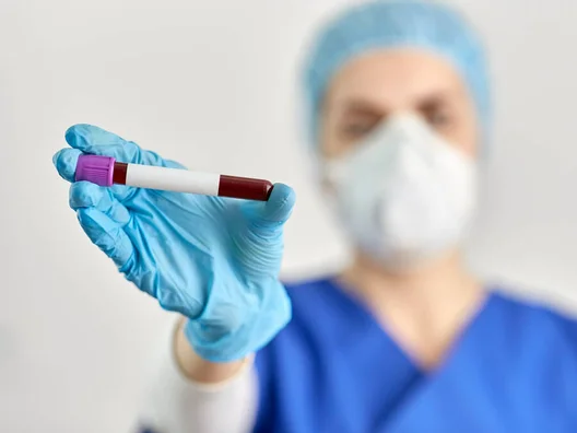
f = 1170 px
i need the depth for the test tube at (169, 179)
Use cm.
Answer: 65.9 cm.
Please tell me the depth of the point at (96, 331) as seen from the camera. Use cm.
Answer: 99.8 cm.
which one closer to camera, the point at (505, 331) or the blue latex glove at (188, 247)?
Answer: The blue latex glove at (188, 247).
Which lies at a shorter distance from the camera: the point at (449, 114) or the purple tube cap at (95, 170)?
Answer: The purple tube cap at (95, 170).
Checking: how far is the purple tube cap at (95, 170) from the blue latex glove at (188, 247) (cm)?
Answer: 8.3 cm.
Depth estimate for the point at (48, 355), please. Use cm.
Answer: 98.6 cm.
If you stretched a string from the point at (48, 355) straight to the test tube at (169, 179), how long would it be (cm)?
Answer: 38.4 cm.
